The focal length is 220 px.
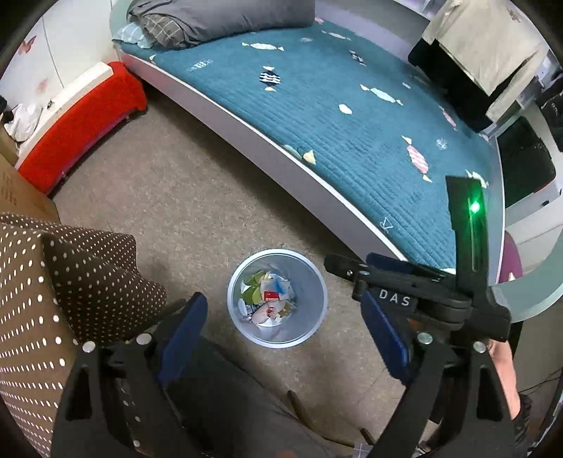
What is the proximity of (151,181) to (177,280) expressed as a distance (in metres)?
0.464

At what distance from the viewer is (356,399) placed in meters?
0.677

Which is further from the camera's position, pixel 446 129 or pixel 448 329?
pixel 446 129

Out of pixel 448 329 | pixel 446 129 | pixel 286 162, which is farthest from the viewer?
pixel 446 129

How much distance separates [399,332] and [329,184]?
41.6cm

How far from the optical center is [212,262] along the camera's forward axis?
764 millimetres

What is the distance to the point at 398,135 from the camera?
0.536 m

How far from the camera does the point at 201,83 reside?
1.640 feet

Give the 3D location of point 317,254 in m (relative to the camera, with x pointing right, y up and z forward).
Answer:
(0.132, -0.075, 0.839)

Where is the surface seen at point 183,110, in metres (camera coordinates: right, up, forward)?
(-0.556, 0.694, 0.967)

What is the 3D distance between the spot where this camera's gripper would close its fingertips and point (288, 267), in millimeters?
512

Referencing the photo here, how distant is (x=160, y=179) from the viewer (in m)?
0.825

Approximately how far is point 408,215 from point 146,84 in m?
1.518

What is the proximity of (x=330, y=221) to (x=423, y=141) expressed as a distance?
0.442 metres

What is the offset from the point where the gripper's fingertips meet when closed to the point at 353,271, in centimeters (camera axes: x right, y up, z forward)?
(5.7, 0.6, 3.6)

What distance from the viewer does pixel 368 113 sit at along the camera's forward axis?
1.787 ft

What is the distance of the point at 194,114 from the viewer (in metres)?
0.628

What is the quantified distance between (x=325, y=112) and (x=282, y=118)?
0.127m

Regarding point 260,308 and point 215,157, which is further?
point 215,157

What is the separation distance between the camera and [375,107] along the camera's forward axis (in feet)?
1.857

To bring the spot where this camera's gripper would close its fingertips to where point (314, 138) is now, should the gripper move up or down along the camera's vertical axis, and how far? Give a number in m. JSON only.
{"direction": "up", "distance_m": 0.260}

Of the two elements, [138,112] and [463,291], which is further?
[138,112]

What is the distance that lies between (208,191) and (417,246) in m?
0.773

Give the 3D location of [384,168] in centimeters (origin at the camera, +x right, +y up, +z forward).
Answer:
(24.7, 16.4, 47.3)

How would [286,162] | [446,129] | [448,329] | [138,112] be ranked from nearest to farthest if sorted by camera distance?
[448,329] < [286,162] < [446,129] < [138,112]

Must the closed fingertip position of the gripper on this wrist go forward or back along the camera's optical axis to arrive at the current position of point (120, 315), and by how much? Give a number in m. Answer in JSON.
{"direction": "forward", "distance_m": 0.057}

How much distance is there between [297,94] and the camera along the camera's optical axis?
52.0 centimetres
